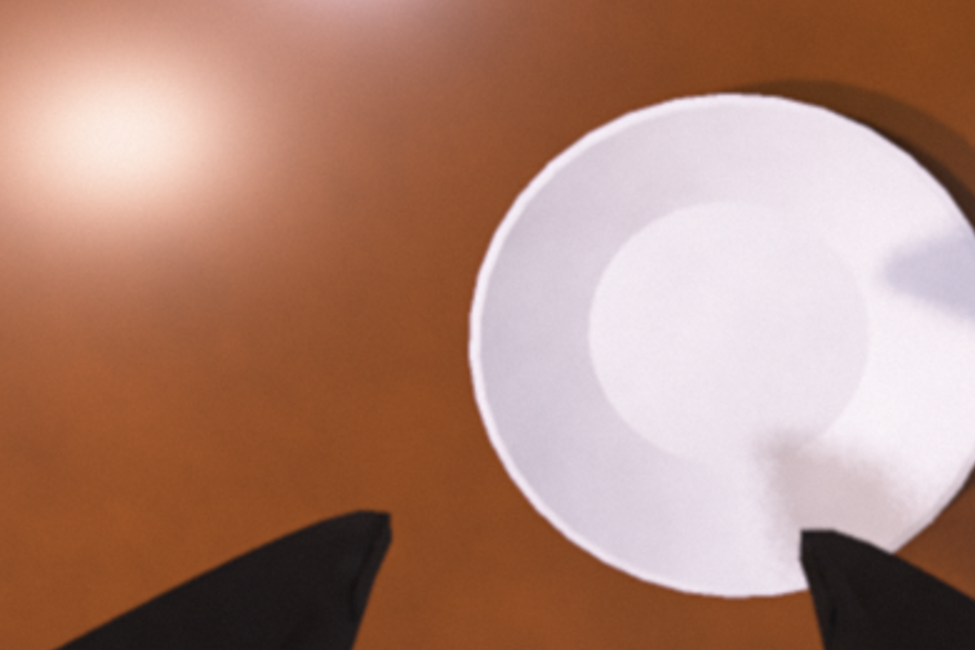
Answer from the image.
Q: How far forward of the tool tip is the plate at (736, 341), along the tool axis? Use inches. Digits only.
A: 5.2
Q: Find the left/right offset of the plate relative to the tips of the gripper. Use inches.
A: right by 1.8
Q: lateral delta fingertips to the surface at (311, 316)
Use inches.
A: left by 4.2
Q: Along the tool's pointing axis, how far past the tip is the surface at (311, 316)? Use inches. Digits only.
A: 6.0
